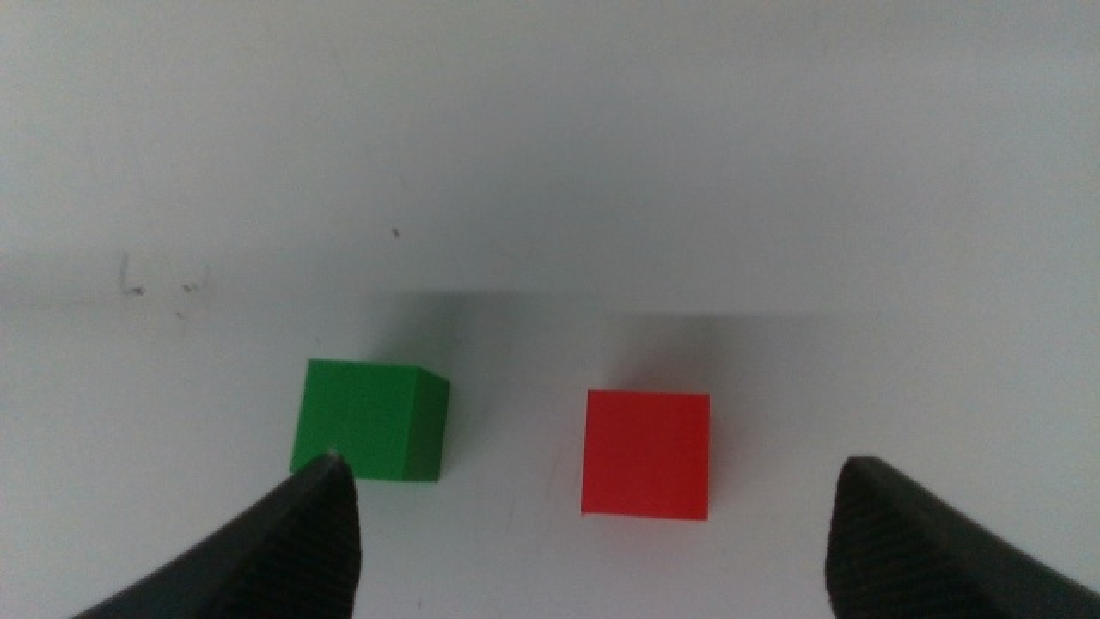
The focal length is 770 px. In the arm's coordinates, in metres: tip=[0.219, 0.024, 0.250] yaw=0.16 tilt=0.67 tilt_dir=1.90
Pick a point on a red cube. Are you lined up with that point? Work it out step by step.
Red cube: pixel (647, 432)
Spot straight below the gripper: (636, 549)
Error right in the picture ≈ 0.008 m
Error up in the picture ≈ 0.041 m
Picture right, in the arm's axes = (cos(yaw), sin(yaw)) = (cos(0.16), sin(0.16)) = (0.987, 0.159)
Picture up, in the arm's axes = (-sin(yaw), cos(yaw)) = (-0.159, 0.987)
Move = error right × picture right + error up × picture up = 0.008 × (0.987, 0.159) + 0.041 × (-0.159, 0.987) = (0.001, 0.042) m
Target = tip + move = (0.219, 0.024) + (0.001, 0.042) = (0.220, 0.066) m
Length of the move = √(0.001² + 0.042²) = 0.042 m
Lined up (within 0.02 m)? 0.042 ≥ 0.02, so no
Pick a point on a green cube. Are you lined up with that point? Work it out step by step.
Green cube: pixel (372, 415)
Spot straight below the gripper: (636, 549)
Error right in the picture ≈ -0.101 m
Error up in the picture ≈ 0.050 m
Picture right, in the arm's axes = (cos(yaw), sin(yaw)) = (cos(0.16), sin(0.16)) = (0.987, 0.159)
Picture up, in the arm's axes = (-sin(yaw), cos(yaw)) = (-0.159, 0.987)
Move = error right × picture right + error up × picture up = -0.101 × (0.987, 0.159) + 0.050 × (-0.159, 0.987) = (-0.108, 0.033) m
Target = tip + move = (0.219, 0.024) + (-0.108, 0.033) = (0.111, 0.057) m
Length of the move = √((-0.108)² + 0.033²) = 0.113 m
Lined up (within 0.02 m)? 0.113 ≥ 0.02, so no
